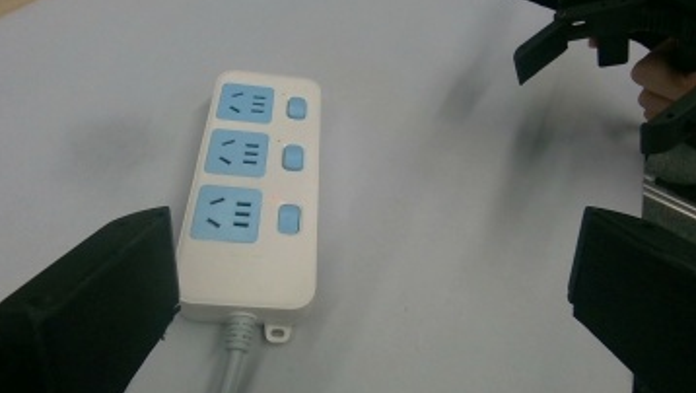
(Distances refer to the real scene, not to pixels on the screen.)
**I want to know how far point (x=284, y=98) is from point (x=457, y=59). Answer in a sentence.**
It's about 182 mm.

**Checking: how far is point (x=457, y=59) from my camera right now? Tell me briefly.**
378 mm, roughly.

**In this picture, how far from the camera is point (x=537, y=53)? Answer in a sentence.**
It's roughly 276 mm from the lens.

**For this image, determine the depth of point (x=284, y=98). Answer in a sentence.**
That's 276 mm.

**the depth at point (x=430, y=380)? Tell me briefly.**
Roughly 220 mm.

